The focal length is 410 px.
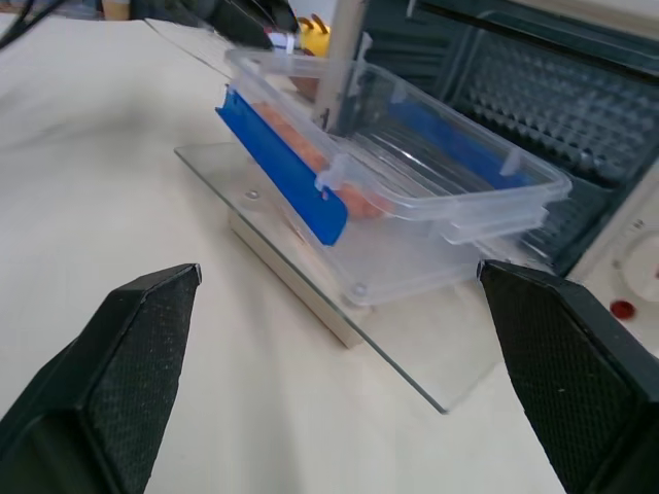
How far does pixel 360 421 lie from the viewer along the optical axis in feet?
0.620

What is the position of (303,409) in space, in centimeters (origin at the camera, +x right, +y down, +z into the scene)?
(-1.0, 7.6, 18.9)

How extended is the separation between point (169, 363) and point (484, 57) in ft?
1.246

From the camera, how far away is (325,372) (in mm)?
207

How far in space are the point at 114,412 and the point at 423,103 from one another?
13.27 inches

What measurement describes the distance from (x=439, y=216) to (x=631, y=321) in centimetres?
15.6

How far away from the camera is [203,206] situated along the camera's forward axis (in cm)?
29.5

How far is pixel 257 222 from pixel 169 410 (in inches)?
7.17

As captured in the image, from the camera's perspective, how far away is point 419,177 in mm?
345

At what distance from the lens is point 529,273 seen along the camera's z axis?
0.274 feet

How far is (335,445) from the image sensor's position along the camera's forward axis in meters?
0.178

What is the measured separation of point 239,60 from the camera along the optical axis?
25.6 centimetres

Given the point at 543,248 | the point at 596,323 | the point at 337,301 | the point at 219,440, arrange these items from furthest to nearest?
the point at 543,248
the point at 337,301
the point at 219,440
the point at 596,323

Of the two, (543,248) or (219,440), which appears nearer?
(219,440)

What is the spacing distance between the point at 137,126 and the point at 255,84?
191 mm

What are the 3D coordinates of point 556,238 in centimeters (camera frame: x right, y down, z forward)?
(17.2, -0.5, 30.0)

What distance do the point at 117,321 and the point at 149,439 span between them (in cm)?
2.2

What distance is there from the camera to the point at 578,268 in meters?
0.257

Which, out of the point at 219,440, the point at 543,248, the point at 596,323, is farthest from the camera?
the point at 543,248

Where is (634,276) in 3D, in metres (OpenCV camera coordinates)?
(0.176, 0.018, 0.228)

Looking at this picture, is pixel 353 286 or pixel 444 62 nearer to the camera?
pixel 353 286

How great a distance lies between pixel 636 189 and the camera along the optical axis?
0.745 ft

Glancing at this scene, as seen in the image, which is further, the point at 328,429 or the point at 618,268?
the point at 618,268
